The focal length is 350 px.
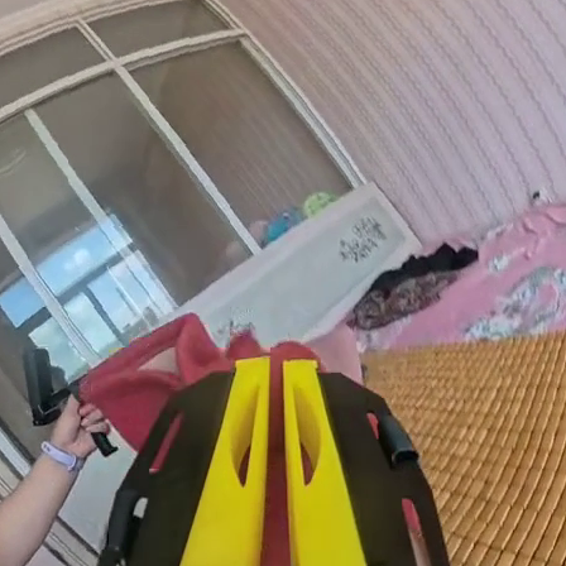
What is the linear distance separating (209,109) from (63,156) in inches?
33.67

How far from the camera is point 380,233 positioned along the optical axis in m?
2.037

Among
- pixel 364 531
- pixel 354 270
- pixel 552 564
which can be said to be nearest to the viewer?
pixel 364 531

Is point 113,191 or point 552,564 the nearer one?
point 552,564

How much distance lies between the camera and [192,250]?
171.6 centimetres

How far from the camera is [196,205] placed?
177.2 centimetres

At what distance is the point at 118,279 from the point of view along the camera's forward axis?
5.033 ft

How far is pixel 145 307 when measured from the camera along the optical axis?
1.564 meters

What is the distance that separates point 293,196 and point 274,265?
57.8cm

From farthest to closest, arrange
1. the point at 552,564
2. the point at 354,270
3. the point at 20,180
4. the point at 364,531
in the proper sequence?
the point at 354,270 > the point at 20,180 > the point at 552,564 > the point at 364,531

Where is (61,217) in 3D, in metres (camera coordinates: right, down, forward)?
(-1.004, -0.340, 1.448)

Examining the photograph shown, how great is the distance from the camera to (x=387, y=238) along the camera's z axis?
6.694 feet

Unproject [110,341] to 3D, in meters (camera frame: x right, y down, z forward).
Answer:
(-0.761, 0.234, 1.432)

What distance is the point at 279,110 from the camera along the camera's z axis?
7.231ft

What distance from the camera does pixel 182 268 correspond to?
1.678 metres

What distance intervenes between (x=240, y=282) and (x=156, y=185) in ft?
2.195

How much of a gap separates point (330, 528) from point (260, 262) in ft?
5.374

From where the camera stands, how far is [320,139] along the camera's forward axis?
2.241 metres

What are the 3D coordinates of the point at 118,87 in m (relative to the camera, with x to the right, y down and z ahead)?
(-0.858, -1.089, 1.681)

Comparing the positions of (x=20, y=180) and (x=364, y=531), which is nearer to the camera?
(x=364, y=531)

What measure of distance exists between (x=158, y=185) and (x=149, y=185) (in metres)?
0.044

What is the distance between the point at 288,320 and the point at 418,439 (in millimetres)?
998
